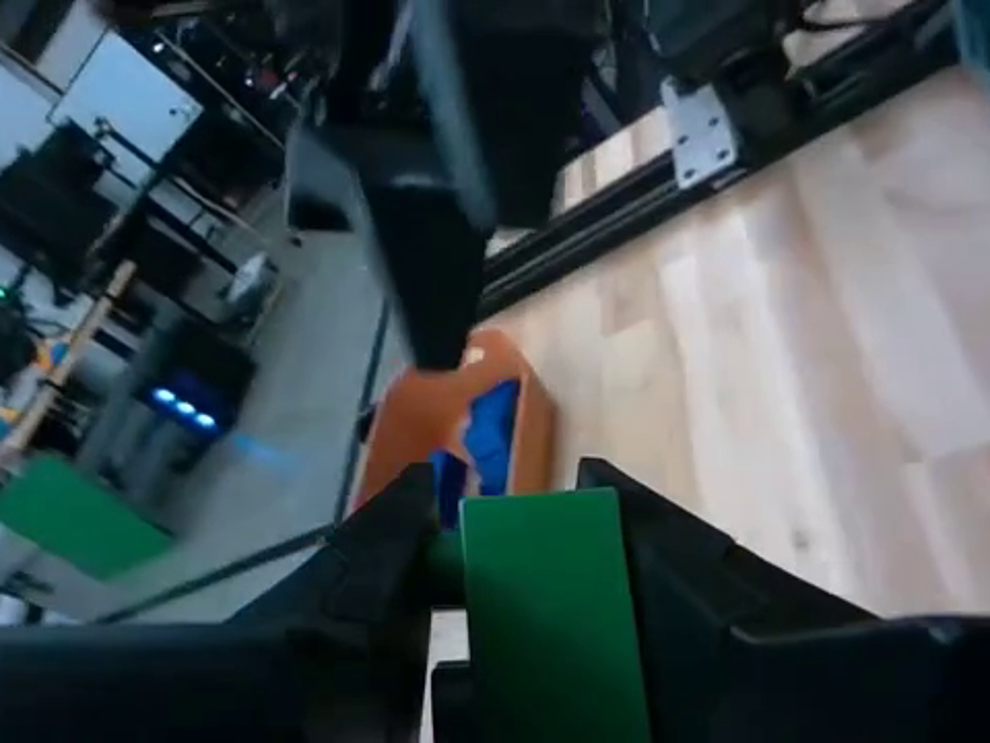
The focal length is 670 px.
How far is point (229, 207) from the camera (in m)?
4.91
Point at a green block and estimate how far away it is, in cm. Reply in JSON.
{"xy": [547, 607], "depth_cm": 7.8}
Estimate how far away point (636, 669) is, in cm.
7.5
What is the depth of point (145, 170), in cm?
443.2
